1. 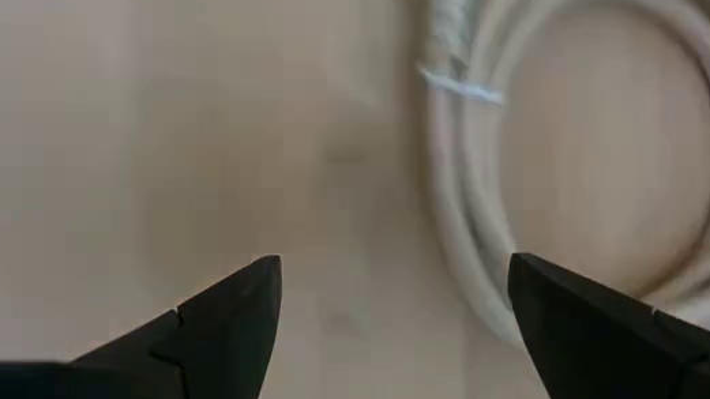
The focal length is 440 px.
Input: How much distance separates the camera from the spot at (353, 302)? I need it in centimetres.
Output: The camera is 13.4cm from the spot at (353, 302).
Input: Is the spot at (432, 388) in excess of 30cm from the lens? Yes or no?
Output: No.
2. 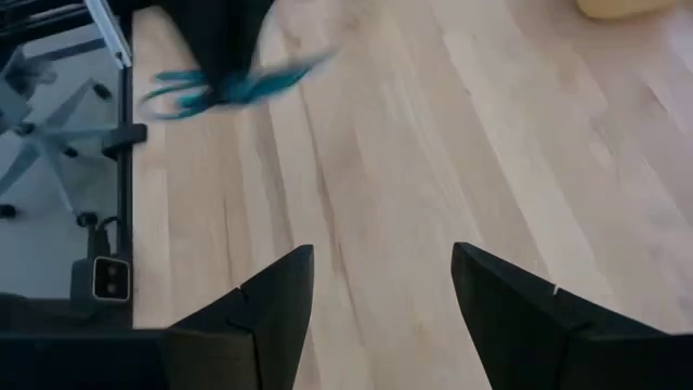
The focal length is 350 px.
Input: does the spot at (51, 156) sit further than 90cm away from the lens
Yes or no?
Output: Yes.
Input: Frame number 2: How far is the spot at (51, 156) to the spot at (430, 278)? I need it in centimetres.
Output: Close to 158.1cm.
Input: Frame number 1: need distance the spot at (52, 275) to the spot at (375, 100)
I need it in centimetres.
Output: About 9.8cm.
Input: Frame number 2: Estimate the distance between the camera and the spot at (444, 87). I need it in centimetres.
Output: Close to 42.0cm.
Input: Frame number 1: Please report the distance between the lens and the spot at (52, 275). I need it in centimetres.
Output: I'd say 11.2cm.
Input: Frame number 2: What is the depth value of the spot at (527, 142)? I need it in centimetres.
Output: 38.2cm from the camera.
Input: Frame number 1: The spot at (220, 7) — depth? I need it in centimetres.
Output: Somewhere near 11.2cm.
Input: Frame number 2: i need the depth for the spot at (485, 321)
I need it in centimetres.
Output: About 8.5cm.
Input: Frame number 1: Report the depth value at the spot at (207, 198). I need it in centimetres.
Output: 11.9cm or so.
